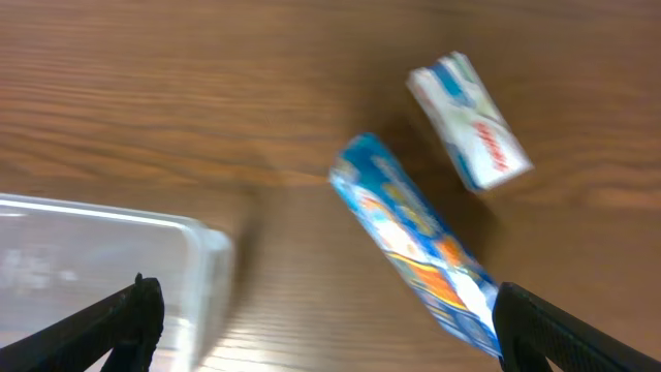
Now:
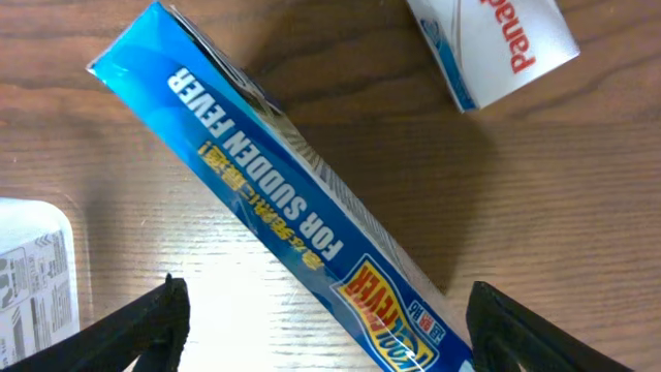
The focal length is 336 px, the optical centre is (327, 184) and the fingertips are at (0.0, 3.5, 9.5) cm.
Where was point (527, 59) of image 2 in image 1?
[506, 165]
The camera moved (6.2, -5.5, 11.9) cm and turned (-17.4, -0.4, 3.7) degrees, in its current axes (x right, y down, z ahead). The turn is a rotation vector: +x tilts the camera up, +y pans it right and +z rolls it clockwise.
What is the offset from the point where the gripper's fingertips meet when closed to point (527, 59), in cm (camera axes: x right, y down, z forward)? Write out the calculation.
Match in image 1: (506, 165)
Lens distortion: small, but there's too little parallax to triangulate reliably
Depth ≈ 14.3 cm
Right of the camera = (x - centre x) × depth / focal length = (527 - 327) × 14.3 / 336 = 8.5 cm
Down from the camera = (y - centre y) × depth / focal length = (59 - 184) × 14.3 / 336 = -5.3 cm
Offset = (right, down, depth) - fingertips = (8.5, -5.3, 14.3) - (0.0, 3.5, 9.5) = (8.5, -8.8, 4.8) cm
Between the fingers? no
